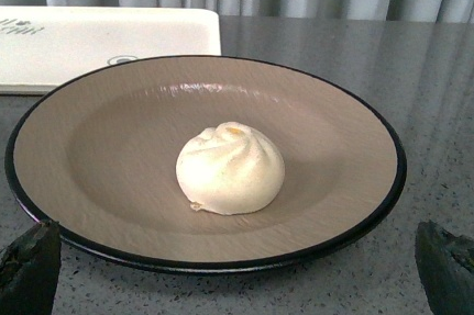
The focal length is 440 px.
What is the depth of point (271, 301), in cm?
21.1
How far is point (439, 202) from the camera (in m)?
0.280
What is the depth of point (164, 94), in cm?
33.2
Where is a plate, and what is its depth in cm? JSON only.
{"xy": [94, 152], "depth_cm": 27.9}
